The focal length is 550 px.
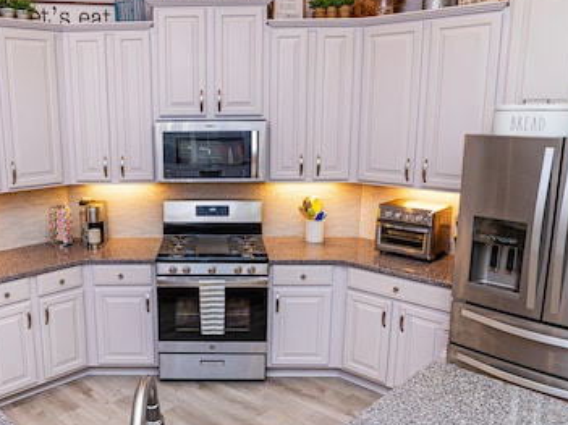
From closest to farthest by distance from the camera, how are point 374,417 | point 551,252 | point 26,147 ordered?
point 374,417 < point 551,252 < point 26,147

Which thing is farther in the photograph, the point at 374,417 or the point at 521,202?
the point at 521,202

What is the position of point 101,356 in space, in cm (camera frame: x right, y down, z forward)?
(-133, 105, 381)

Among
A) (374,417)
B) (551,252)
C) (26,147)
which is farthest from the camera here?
(26,147)

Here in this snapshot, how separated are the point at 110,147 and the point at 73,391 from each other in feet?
5.76

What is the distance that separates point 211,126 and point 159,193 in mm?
793

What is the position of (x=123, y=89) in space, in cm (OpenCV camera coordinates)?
(-113, -87, 382)

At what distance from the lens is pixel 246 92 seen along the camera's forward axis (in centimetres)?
390

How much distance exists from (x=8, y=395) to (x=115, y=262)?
1119 millimetres

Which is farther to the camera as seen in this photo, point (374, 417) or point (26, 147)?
point (26, 147)

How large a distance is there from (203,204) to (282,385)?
1473mm

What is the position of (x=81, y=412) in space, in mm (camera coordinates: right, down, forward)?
(-1312, 1305, 3369)

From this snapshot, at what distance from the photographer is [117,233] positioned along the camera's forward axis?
4237mm

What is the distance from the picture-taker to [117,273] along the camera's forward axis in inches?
146

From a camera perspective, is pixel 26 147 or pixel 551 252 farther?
pixel 26 147

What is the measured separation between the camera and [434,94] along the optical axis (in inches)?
146

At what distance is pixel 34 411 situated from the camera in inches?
132

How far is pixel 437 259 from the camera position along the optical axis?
3865 millimetres

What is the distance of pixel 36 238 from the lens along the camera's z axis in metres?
3.99

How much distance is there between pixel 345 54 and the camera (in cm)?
396

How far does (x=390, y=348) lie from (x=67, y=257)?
7.48 feet

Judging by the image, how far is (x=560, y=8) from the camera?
10.3ft

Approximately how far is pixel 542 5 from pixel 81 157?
116 inches
